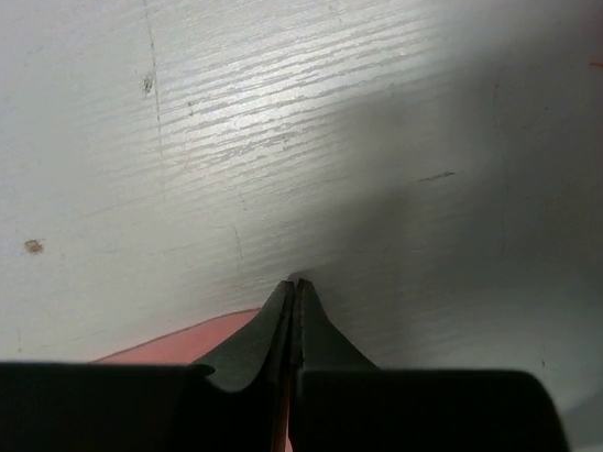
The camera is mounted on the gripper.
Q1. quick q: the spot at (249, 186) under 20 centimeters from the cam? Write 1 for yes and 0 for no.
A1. 1

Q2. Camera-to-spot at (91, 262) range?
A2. about 15.5 centimeters

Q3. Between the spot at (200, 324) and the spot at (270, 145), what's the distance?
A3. about 6.9 centimeters

